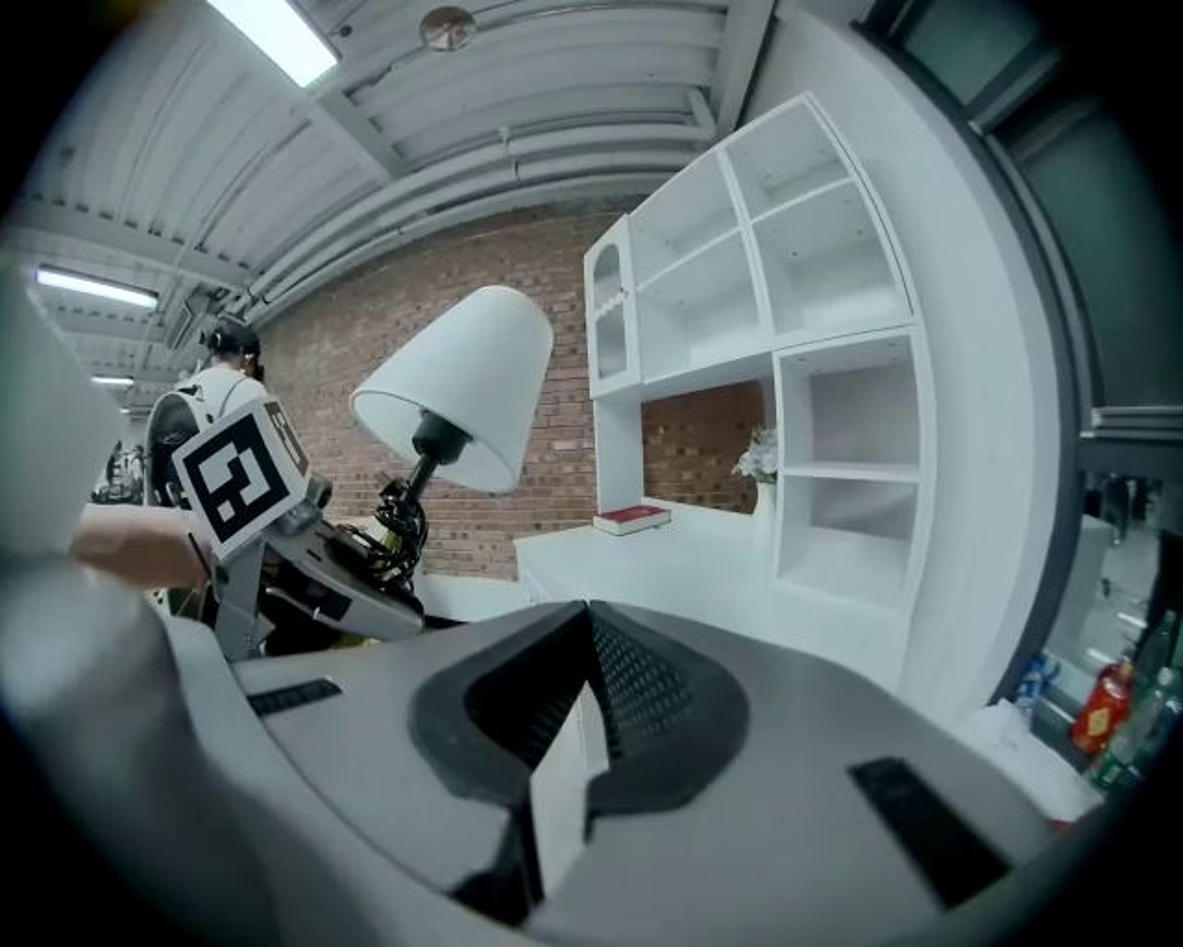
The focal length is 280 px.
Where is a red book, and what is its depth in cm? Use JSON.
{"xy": [625, 520], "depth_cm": 96.9}
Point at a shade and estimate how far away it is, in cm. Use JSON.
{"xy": [446, 370], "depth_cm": 16.9}
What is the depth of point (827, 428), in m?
0.649
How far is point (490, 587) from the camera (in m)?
1.447
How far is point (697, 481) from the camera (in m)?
1.301
